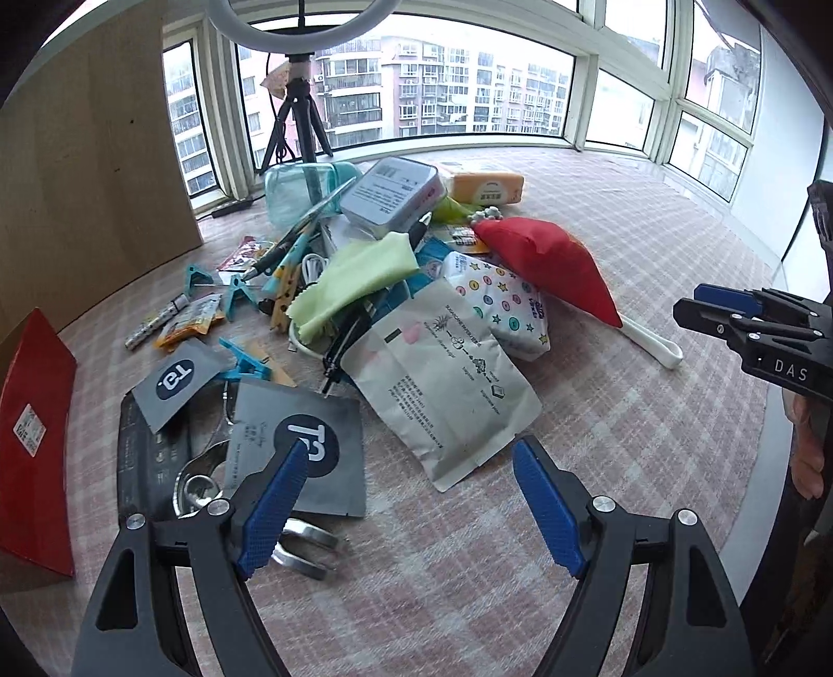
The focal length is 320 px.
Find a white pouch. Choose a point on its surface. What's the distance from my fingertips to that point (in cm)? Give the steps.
Where the fingertips would meet: at (410, 435), depth ≈ 13.1 cm
White pouch: at (432, 370), depth ≈ 16.5 cm
Forward = object depth - fingertip depth = 16.5 - 13.1 = 3.4 cm
Right of the fingertips ≈ 1.1 cm
Down from the fingertips ≈ -2.6 cm
Straight-line distance = √(forward² + right² + down²) = √(3.4² + 1.1² + (-2.6)²) = 4.4 cm
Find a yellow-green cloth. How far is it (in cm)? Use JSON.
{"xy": [360, 268], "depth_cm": 19.3}
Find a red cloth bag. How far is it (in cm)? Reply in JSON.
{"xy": [539, 250], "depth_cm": 16.6}
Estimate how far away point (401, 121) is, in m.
0.509
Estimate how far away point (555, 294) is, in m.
0.196
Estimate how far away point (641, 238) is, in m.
0.362
